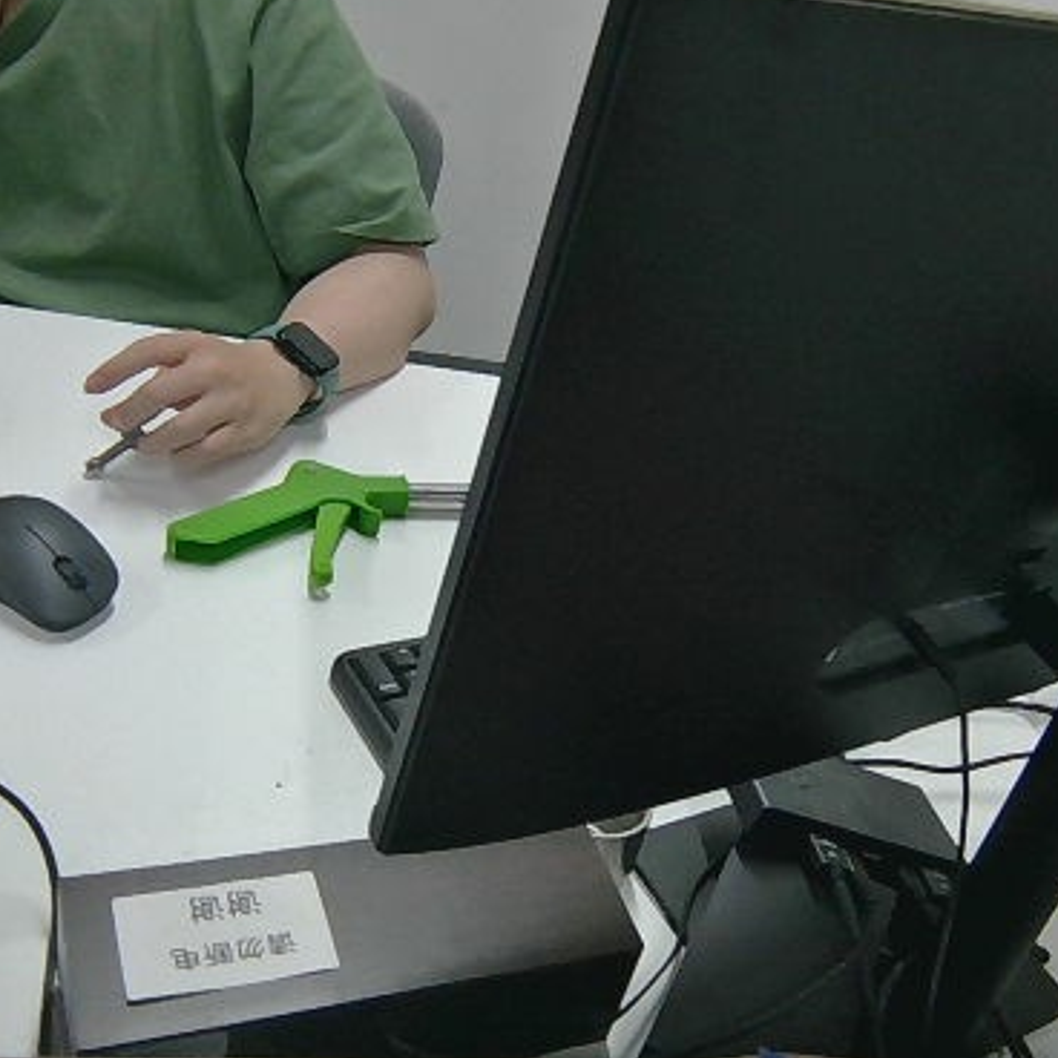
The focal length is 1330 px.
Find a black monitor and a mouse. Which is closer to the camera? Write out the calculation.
Black monitor: pixel (915, 288), depth ≈ 40.0 cm
Mouse: pixel (21, 553), depth ≈ 72.4 cm
Compare the depths: 40.0 < 72.4
Answer: black monitor
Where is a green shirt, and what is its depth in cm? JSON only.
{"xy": [168, 145], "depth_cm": 103.1}
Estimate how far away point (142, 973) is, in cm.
49.5
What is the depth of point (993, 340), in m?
0.436
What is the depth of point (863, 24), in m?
0.327
